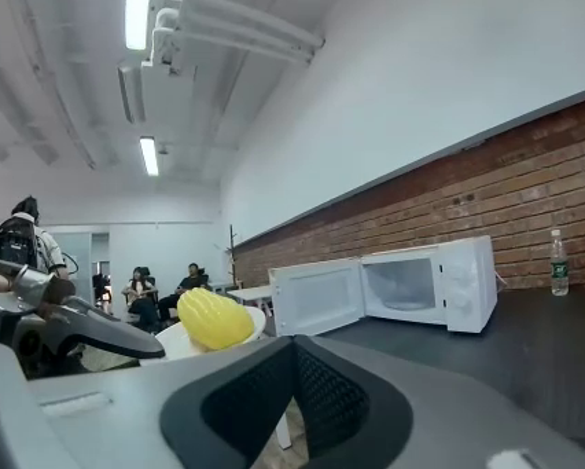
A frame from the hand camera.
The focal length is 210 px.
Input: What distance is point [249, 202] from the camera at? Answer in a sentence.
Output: The picture puts point [249, 202] at a depth of 9.5ft.
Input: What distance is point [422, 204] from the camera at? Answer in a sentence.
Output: The picture puts point [422, 204] at a depth of 3.3ft.
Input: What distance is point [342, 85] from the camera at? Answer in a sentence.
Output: The picture puts point [342, 85] at a depth of 4.1ft.
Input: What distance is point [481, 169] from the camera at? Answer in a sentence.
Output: The picture puts point [481, 169] at a depth of 2.4ft.
